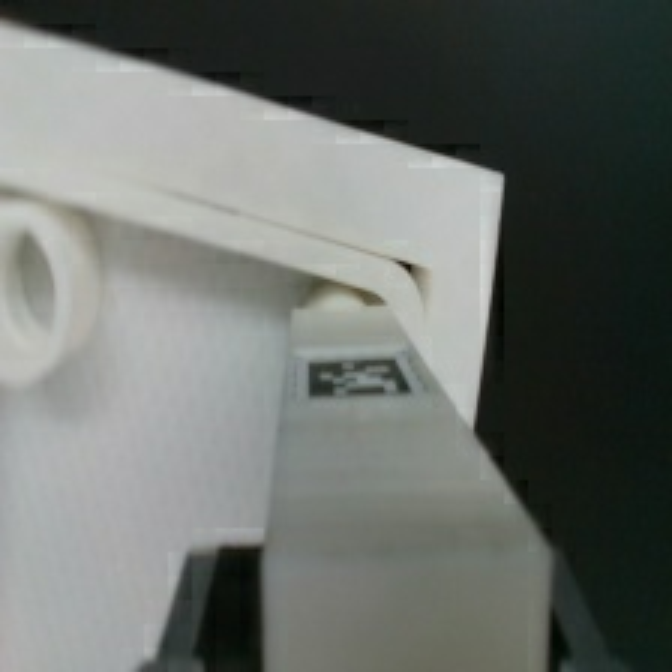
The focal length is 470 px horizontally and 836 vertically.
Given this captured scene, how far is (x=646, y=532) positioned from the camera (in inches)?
7.83

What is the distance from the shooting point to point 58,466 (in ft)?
0.59

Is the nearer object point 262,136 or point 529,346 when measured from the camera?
point 262,136

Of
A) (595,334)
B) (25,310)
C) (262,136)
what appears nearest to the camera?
(262,136)

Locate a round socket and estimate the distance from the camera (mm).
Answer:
(31,289), 170 mm

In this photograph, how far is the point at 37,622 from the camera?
184 mm

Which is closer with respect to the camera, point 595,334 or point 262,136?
point 262,136

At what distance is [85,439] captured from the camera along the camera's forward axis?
178 mm

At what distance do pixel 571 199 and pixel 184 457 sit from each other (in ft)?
0.52

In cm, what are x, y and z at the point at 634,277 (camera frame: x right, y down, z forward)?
(11.6, -1.2, 18.7)

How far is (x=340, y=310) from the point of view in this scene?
0.16 m

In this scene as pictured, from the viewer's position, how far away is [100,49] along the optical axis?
0.17m

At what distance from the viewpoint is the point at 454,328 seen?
156 mm

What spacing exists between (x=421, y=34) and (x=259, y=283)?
3.09 inches

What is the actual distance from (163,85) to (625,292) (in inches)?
6.88

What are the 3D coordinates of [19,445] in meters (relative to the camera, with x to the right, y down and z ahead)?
(-0.120, 0.024, 0.177)

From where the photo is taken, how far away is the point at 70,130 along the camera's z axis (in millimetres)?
144

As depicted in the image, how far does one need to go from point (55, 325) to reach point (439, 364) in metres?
0.12
